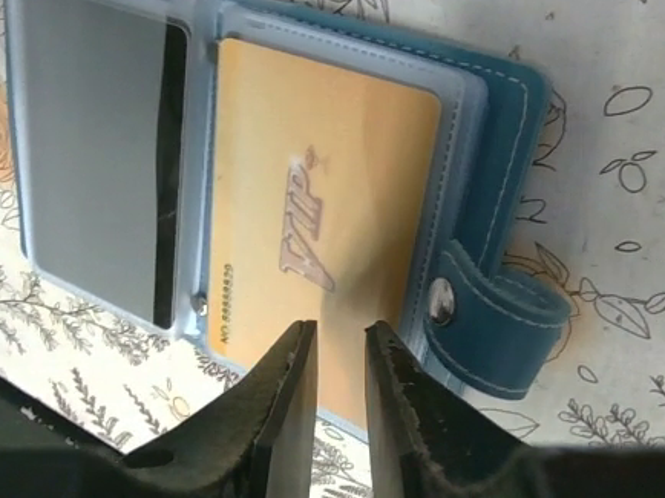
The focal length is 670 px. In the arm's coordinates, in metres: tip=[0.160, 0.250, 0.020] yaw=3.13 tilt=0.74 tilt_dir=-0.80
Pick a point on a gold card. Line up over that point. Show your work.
Gold card: pixel (325, 131)
Going straight down, the gripper lands at: (356, 323)
Gap right in the image ~ -0.007 m
Gap up in the image ~ 0.045 m
Image right, in the arm's axes = (cos(yaw), sin(yaw)) = (cos(3.13), sin(3.13)) = (-1.000, 0.012)
Image up, in the arm's axes = (-sin(yaw), cos(yaw)) = (-0.012, -1.000)
Move = gap right * image right + gap up * image up = -0.007 * (-1.000, 0.012) + 0.045 * (-0.012, -1.000) = (0.006, -0.045) m
New position = tip + move = (0.160, 0.250) + (0.006, -0.045) = (0.166, 0.205) m
Distance to move = sqrt(0.006**2 + (-0.045)**2) = 0.045 m
Lined up before the move (within 0.02 m)? 0.045 >= 0.02, so no
